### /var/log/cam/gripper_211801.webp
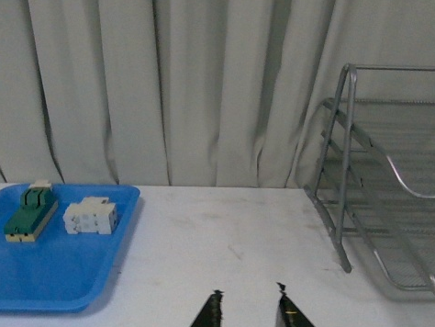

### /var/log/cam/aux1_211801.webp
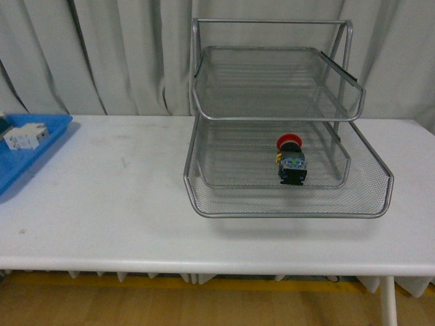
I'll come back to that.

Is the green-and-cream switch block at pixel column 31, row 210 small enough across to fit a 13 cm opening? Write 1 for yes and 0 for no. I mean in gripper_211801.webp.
1
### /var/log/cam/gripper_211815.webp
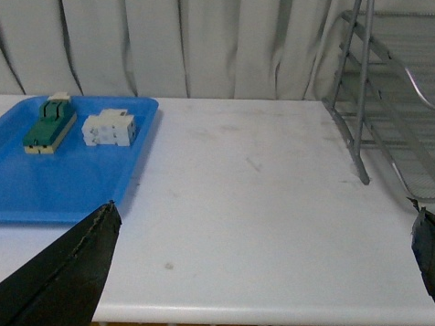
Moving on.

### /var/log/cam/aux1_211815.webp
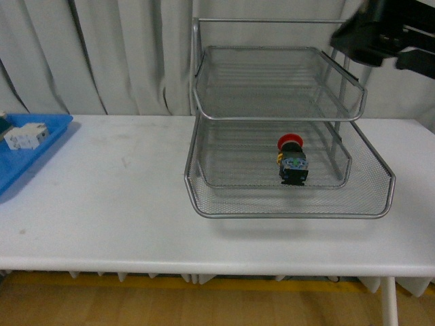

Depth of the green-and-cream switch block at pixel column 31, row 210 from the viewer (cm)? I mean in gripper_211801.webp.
59.7
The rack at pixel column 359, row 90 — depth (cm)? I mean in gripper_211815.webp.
53.8
